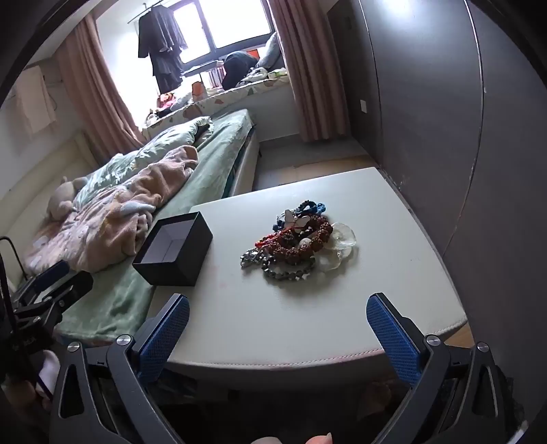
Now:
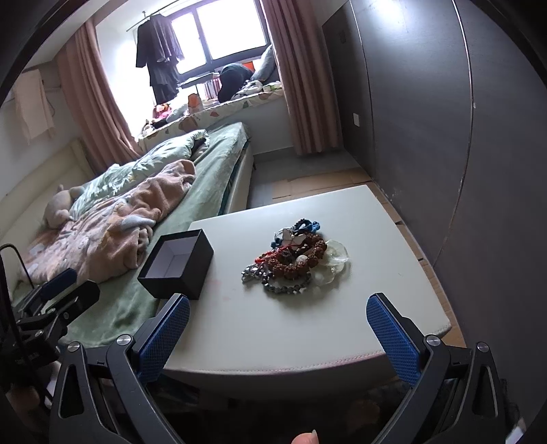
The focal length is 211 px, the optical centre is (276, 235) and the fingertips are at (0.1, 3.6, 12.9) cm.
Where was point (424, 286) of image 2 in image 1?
[438, 277]
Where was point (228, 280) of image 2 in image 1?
[226, 265]
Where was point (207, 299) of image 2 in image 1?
[204, 286]
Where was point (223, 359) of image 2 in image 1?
[219, 350]
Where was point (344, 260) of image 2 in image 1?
[352, 244]
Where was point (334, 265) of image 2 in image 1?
[341, 249]
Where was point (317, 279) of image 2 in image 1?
[321, 265]
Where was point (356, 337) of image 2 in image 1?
[359, 331]
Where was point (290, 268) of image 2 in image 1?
[292, 252]
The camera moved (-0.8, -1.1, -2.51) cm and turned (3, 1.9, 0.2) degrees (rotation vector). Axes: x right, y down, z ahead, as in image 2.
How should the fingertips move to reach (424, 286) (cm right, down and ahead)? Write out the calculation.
In image 1: (438, 277)
Lens distortion: too large to triangulate
Depth by eye: about 23.3 cm
Right of the camera: about 20.4 cm
Down from the camera: about 7.1 cm
From the fingertips = (right, down, depth) - fingertips = (20.4, 7.1, 23.3) - (0.1, 3.6, 12.9) = (20.3, 3.5, 10.4) cm
Between the fingers? no
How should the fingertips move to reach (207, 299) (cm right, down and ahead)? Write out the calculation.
In image 1: (204, 286)
Lens distortion: small
With the camera's turn undone = (204, 286) rotated by (-3, -1.9, -0.2) degrees = (195, 299)
Disparity in x = 195 - 207 = -12 px
Pixels from centre = 195 - 276 = -81 px
Depth = (focal length * move right - pixels from centre * move ahead) / disparity = (211 * (-0.8) - (-81) * (-2.51)) / (-12) = (-168.8 - 203.31) / (-12) = -372.11 / (-12) = 31.0 cm
Right of the camera: about -10.9 cm
Down from the camera: about 10.2 cm
From the fingertips = (right, down, depth) - fingertips = (-10.9, 10.2, 31.0) - (0.1, 3.6, 12.9) = (-11.0, 6.6, 18.1) cm
Between the fingers? no
